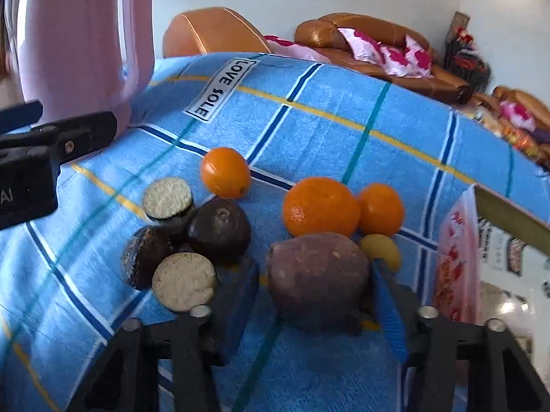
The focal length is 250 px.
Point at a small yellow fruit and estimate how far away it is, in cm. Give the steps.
Location: (383, 248)
Edge pixels: (361, 238), (401, 260)
Apparent size = sqrt((401 - 361)**2 + (260 - 238)**2) = 46 px
Real size ~ 2.8 cm
Distance from the camera = focal length * real size / apparent size = 250 * 2.8 / 46 = 15.2 cm
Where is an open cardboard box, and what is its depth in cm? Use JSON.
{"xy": [522, 212], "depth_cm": 15.2}
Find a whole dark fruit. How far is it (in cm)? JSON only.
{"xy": [221, 226], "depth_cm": 13.2}
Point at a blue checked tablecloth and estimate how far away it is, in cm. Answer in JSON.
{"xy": [309, 116], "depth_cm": 22.1}
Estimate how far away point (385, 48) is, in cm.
196.7
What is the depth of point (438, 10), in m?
2.429
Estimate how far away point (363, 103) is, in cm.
22.3
